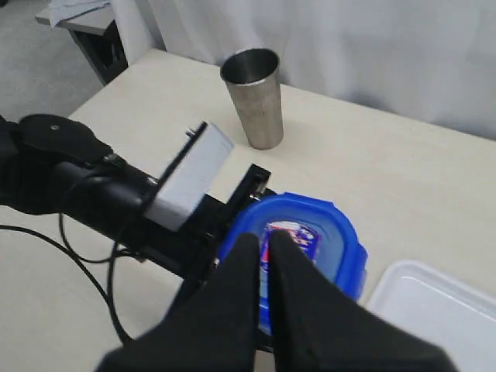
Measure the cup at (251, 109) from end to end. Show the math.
Real span: about 16.1 cm
Edges: (248, 49), (254, 147)
Span in the image = sqrt((254 - 248)^2 + (147 - 49)^2) = 98 px
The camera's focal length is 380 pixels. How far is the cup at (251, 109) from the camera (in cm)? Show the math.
Depth = focal length * real span / span in the image = 380 * 16.1 / 98 = 62.4 cm
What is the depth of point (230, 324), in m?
0.066
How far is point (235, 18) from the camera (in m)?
0.726
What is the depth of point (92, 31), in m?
1.150
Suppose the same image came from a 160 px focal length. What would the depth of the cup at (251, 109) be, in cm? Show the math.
Depth = focal length * real span / span in the image = 160 * 16.1 / 98 = 26.3 cm
